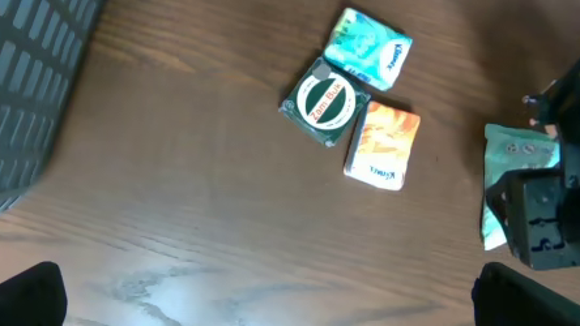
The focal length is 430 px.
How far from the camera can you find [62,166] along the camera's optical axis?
1.281ft

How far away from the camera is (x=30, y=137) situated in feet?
1.046

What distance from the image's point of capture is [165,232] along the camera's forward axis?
0.403m

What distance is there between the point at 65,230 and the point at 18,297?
1.159ft

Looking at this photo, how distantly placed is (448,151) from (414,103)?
61mm

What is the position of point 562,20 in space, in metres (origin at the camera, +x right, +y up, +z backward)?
(0.296, 0.156, -0.467)

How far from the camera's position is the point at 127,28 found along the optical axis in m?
0.402

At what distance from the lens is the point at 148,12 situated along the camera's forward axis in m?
0.405

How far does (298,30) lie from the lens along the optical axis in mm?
426

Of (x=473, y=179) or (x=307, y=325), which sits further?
(x=473, y=179)

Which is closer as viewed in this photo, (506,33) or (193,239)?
(193,239)

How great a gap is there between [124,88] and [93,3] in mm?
82

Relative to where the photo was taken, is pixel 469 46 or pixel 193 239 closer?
pixel 193 239

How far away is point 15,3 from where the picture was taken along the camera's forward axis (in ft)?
0.729

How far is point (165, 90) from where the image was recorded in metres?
0.406

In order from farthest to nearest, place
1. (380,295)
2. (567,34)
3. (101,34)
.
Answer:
(567,34), (380,295), (101,34)

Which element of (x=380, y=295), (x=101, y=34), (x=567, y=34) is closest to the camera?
(x=101, y=34)

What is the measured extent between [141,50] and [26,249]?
0.218m

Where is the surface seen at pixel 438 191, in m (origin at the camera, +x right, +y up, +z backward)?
(0.150, -0.028, -0.442)

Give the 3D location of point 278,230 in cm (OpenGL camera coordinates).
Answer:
(-1.2, -6.5, -41.8)

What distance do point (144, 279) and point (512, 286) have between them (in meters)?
0.372

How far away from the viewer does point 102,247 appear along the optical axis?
0.395 metres

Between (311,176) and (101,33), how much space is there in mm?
251
